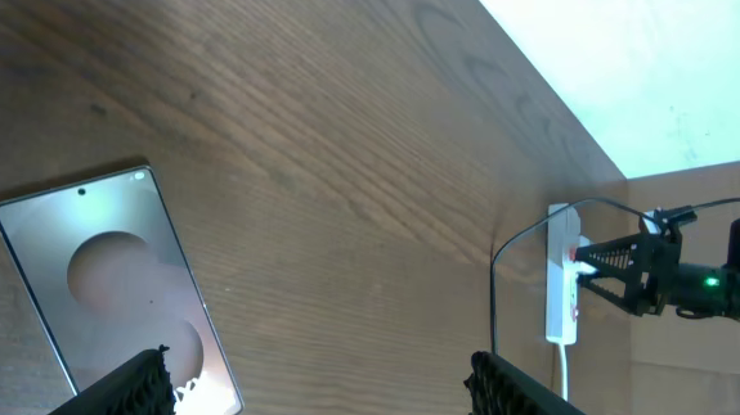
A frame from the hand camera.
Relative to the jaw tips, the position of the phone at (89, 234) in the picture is higher.
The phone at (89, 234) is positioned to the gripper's left.
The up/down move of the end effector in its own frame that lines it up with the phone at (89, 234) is 2.5 cm down.
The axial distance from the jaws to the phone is 12.0 cm.
